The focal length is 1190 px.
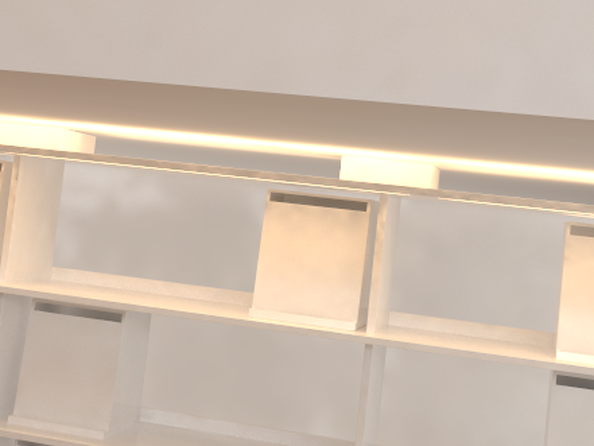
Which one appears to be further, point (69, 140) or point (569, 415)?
point (69, 140)

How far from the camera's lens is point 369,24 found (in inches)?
58.5

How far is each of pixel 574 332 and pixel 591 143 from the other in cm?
98

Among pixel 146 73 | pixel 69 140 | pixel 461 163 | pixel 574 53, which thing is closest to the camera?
pixel 574 53

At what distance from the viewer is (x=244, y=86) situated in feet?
4.96

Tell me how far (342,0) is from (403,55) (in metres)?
0.10

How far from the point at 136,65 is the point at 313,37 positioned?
0.77ft

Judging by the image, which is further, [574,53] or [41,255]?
[41,255]

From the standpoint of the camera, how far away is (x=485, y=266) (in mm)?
6745

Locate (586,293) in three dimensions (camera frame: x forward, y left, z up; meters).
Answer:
(2.68, -0.63, -0.15)

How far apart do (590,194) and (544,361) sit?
1092 mm

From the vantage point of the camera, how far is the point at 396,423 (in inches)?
269

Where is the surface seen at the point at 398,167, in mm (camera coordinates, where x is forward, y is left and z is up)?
(2726, -227, 126)

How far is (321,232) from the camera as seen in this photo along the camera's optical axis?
2.79m

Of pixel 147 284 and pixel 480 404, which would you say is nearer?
pixel 147 284

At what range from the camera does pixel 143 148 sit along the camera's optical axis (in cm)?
374

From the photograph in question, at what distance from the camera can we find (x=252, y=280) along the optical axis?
6983mm

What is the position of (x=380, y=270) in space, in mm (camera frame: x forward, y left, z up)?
(2719, -185, -103)

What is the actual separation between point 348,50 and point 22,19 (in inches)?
17.5

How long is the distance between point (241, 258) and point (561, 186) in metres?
3.91

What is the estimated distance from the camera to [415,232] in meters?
6.82

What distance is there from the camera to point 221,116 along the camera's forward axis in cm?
201

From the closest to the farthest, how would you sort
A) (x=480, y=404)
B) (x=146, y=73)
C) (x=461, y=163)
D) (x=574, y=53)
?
(x=574, y=53)
(x=146, y=73)
(x=461, y=163)
(x=480, y=404)
